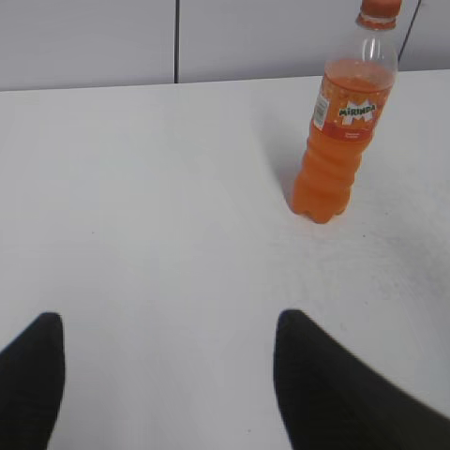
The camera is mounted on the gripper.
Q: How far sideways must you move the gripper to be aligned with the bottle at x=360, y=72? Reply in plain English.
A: Approximately 0.168 m right.
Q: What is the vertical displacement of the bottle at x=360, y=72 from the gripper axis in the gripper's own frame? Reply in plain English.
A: I'd say 0.042 m up.
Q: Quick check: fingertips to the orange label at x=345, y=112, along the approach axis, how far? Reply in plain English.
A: Roughly 0.325 m.
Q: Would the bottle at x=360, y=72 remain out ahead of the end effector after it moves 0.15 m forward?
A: Yes.
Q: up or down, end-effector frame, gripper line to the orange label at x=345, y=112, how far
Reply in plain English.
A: Jog 0.007 m up.
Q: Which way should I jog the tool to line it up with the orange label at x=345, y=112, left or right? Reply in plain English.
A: Right!
